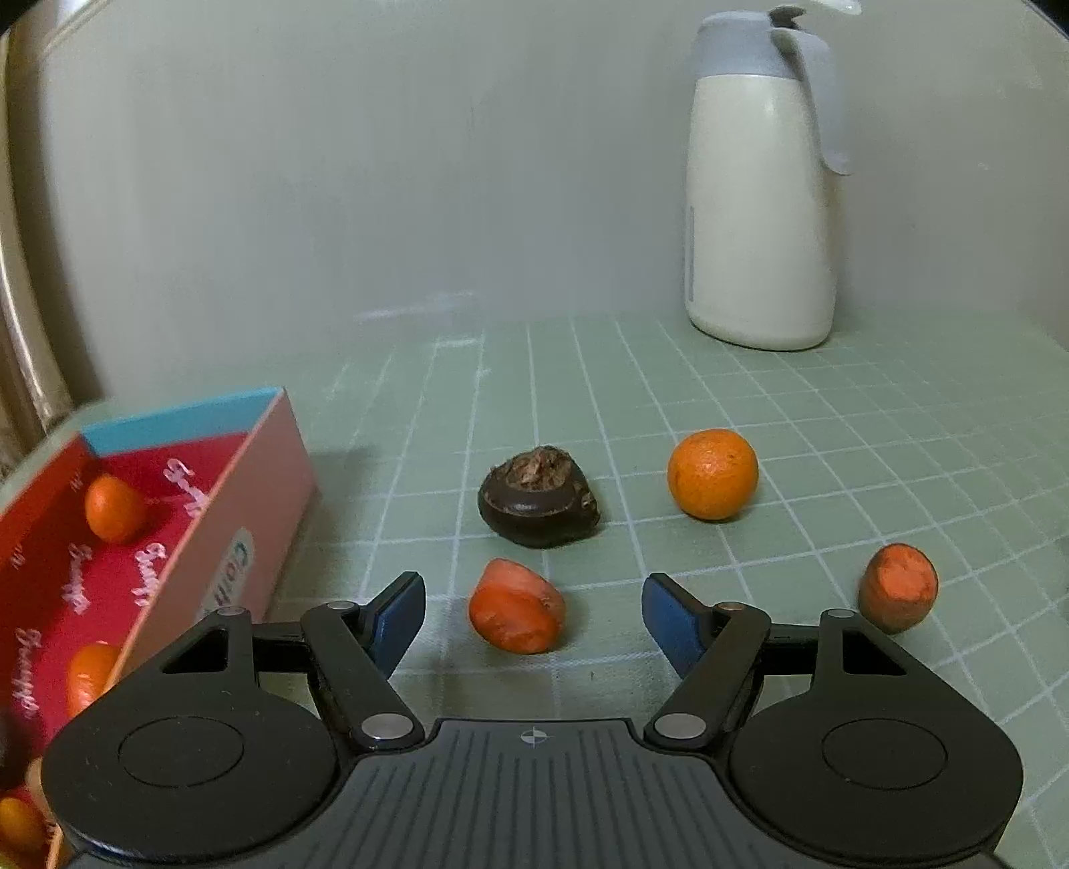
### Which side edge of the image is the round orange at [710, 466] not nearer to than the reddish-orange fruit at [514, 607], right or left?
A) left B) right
A)

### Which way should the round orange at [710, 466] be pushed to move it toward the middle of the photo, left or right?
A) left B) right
A)

